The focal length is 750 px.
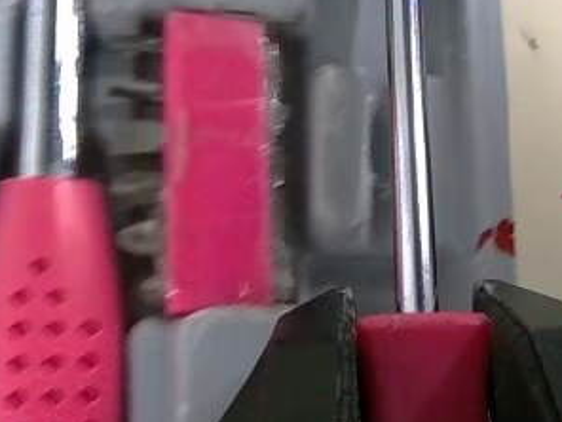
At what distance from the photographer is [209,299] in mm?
115

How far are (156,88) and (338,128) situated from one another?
1.21 inches

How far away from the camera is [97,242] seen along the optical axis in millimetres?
115

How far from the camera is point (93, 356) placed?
0.366ft

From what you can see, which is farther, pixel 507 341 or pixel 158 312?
pixel 158 312

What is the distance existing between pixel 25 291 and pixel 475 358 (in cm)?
6.5

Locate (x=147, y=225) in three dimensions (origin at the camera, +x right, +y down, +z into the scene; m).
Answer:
(-0.020, 0.002, 0.118)

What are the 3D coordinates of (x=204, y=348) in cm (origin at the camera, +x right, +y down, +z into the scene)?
(-1.1, 2.1, 11.3)

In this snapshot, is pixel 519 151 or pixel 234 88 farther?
pixel 519 151

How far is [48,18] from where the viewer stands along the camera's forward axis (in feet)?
0.40

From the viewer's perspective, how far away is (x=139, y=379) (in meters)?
0.11

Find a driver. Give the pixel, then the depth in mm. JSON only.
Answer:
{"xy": [399, 63], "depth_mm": 110}

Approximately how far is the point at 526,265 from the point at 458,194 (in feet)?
0.09

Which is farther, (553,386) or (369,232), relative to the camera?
(369,232)

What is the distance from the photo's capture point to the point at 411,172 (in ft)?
0.34

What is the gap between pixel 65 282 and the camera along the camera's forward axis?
0.11m

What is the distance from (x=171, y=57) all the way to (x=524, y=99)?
0.07 meters

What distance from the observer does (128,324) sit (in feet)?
0.38
